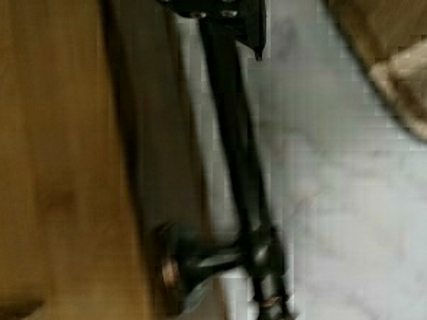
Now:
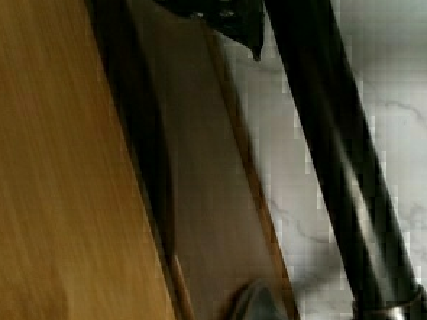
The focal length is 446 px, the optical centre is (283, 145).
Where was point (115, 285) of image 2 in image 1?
[101, 189]
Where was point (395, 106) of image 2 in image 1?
[295, 132]
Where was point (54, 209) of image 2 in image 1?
[76, 148]
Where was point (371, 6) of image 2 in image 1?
[286, 67]
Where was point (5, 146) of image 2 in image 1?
[55, 115]
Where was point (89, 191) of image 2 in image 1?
[95, 141]
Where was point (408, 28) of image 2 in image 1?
[308, 83]
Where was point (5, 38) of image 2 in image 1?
[64, 62]
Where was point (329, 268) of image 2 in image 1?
hidden
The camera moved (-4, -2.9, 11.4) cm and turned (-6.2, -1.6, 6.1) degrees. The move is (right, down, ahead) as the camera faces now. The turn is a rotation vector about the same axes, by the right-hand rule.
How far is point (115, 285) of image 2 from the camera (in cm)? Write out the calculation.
Same point in image 1: (101, 189)
Lens distortion: small
Corrected for the turn = (101, 189) rotated by (6.2, 1.6, -6.1) degrees = (120, 159)
Shift in y = 159 - 285 = -126 px
Pixels from centre = 159 - 145 = 14 px
Depth = (focal length * move down - pixels from centre * move ahead) / shift = (446 * (-2.9) - 14 * 11.4) / (-126) = (-1293.4 - 159.6) / (-126) = -1453 / (-126) = 11.5 cm
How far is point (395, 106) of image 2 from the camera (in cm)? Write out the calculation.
Same point in image 1: (295, 132)
Lens distortion: small
Corrected for the turn = (295, 132) rotated by (6.2, 1.6, -6.1) degrees = (304, 82)
Shift in x = 304 - 395 = -91 px
Pixels from centre = 304 - 283 = 21 px
Depth = (focal length * move right - pixels from centre * move ahead) / shift = (446 * (-4) - 21 * 11.4) / (-91) = (-1784 - 239.4) / (-91) = -2023.4 / (-91) = 22.2 cm
